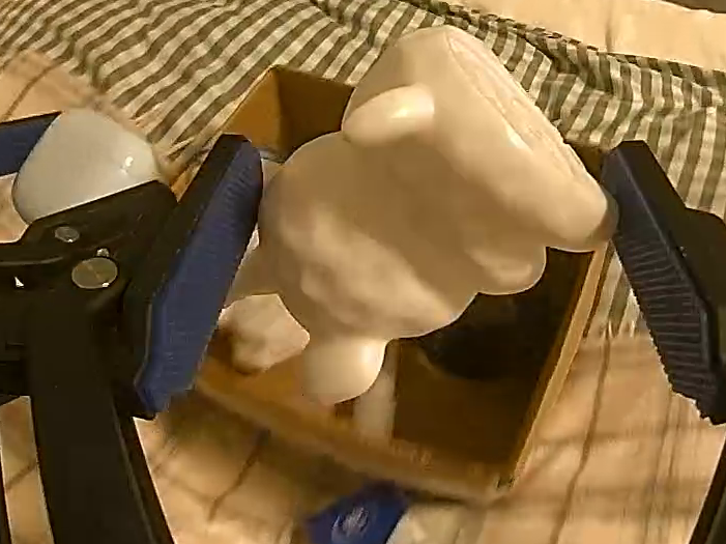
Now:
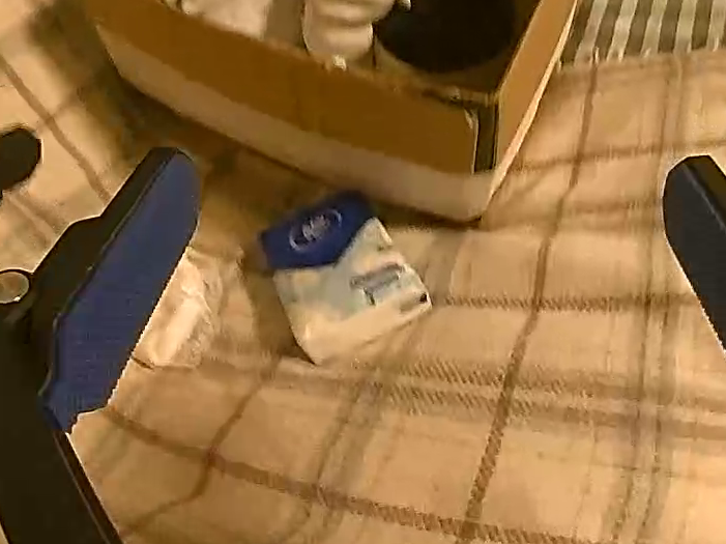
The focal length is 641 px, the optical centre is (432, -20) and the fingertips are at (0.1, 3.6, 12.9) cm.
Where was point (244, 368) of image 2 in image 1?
out of view
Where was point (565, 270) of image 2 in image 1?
out of view
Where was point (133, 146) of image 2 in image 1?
[178, 424]
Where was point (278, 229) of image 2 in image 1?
[322, 517]
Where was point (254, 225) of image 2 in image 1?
[299, 496]
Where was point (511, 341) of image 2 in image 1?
out of view
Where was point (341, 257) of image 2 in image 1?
out of view
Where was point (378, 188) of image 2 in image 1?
[406, 482]
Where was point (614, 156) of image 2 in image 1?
[622, 439]
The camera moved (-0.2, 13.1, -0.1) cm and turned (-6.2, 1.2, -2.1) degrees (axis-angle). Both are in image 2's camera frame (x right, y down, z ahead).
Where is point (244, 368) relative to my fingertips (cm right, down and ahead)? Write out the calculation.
In image 1: out of view, so can't triangulate
Estimated depth ≈ 20.4 cm
Right of the camera ≈ -7.1 cm
Down from the camera ≈ 14.8 cm
Offset = (right, down, depth) − fingertips = (-7.1, 14.8, 20.4) − (0.1, 3.6, 12.9) = (-7.2, 11.2, 7.5) cm
If I closed now, would that point be between the fingertips? no
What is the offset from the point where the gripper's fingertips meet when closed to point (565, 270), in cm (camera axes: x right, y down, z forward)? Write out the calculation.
In image 1: out of view, so can't triangulate
Estimated depth ≈ 22.8 cm
Right of the camera ≈ 5.2 cm
Down from the camera ≈ 11.3 cm
Offset = (right, down, depth) − fingertips = (5.2, 11.3, 22.8) − (0.1, 3.6, 12.9) = (5.1, 7.7, 9.9) cm
If I closed now, would that point be between the fingertips? no
